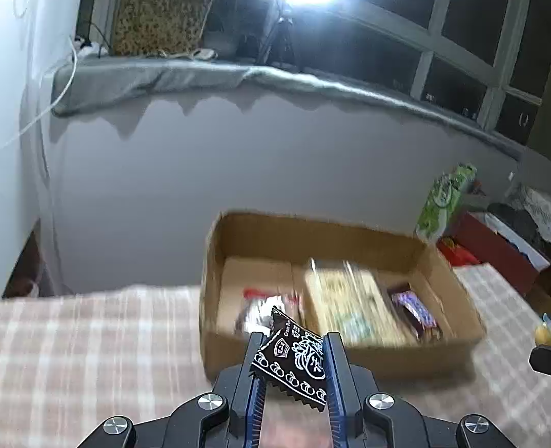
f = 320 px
Q1. Check whether the distance from the camera to the small black snack packet at column 294, row 360 is below 68 mm.
A1. no

Q2. What is the depth value of the cardboard box at column 406, row 359?
A2. 224 mm

Q3. Can you see whether the spot at column 241, row 415 or the spot at column 30, row 183 is farther from the camera?
A3. the spot at column 30, row 183

Q4. i need the depth for the spot at column 134, row 73
A4. 524 mm

Q5. is the spot at column 329, row 251 nearer to camera compared to the spot at column 391, row 353
A5. no

Q6. Can you measure the small black snack packet at column 294, row 360 to the cardboard box at column 406, row 359?
A6. 170 mm

